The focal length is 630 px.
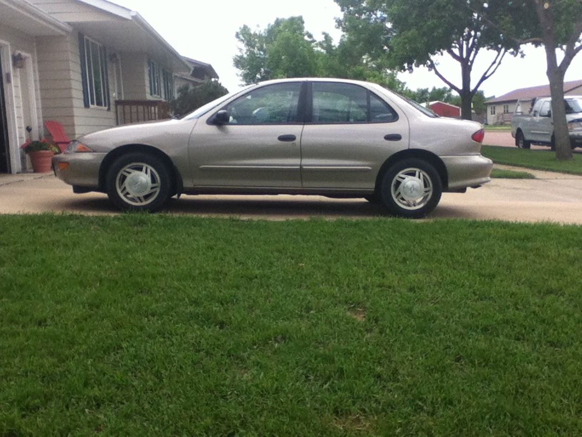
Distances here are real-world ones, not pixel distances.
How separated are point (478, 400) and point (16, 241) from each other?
3709mm

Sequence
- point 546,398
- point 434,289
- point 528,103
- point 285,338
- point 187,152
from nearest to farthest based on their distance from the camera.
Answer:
point 546,398, point 285,338, point 434,289, point 187,152, point 528,103

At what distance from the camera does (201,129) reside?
22.0ft

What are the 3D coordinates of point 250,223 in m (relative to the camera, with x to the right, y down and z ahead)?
(-0.38, 0.05, 5.84)

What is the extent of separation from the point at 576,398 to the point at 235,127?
4.72 metres

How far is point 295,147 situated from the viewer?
6730mm

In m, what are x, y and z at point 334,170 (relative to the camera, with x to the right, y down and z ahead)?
(0.47, -0.51, 6.73)

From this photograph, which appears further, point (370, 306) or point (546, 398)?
point (370, 306)

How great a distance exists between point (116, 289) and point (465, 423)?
227 cm

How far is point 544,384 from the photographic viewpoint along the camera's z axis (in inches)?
115

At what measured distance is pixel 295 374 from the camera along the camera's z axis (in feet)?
9.77

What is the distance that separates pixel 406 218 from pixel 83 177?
3462 millimetres

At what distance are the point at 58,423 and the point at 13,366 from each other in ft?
1.86

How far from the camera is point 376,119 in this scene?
22.5ft

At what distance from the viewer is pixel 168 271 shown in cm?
423

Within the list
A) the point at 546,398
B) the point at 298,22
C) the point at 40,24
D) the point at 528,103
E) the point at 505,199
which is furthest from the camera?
the point at 298,22

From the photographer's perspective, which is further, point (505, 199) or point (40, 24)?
point (40, 24)

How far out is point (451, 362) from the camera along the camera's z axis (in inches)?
123

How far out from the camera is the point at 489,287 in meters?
4.09

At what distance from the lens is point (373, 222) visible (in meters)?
5.96

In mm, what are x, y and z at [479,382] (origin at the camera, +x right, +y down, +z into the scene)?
(880, 767, 2939)

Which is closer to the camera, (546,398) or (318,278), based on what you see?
(546,398)

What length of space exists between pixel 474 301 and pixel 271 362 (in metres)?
1.48
